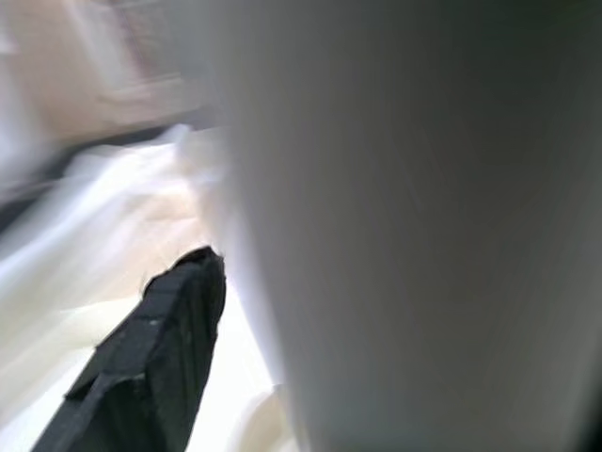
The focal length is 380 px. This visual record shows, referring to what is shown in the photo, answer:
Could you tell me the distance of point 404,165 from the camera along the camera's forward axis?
0.059 metres

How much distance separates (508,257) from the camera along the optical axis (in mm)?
65

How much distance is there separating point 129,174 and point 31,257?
178 millimetres

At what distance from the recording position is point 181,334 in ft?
0.237

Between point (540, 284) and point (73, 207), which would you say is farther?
point (73, 207)

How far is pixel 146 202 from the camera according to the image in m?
0.475

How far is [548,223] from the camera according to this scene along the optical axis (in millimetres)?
60

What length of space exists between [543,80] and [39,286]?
42.1cm

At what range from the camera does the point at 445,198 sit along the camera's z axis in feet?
0.198

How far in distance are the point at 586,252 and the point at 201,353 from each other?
0.244 ft

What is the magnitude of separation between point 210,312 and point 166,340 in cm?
2.3

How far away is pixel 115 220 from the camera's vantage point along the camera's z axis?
0.460 metres

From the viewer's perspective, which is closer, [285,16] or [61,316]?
[285,16]

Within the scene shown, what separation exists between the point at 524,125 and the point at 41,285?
41.9cm

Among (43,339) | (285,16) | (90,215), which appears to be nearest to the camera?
(285,16)

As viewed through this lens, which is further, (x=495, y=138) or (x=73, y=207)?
(x=73, y=207)

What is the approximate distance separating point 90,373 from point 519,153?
73 millimetres

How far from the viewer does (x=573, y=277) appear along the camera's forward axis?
2.56 inches

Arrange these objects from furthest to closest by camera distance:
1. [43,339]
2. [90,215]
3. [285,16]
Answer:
1. [90,215]
2. [43,339]
3. [285,16]

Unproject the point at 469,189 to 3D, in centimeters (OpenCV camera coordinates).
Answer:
(2.6, -0.5, 5.9)

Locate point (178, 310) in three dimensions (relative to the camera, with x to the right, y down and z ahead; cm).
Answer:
(-2.3, 1.7, 7.2)

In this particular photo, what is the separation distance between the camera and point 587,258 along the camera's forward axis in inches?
2.48

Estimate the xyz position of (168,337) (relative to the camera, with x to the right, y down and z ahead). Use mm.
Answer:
(-23, 21, 67)
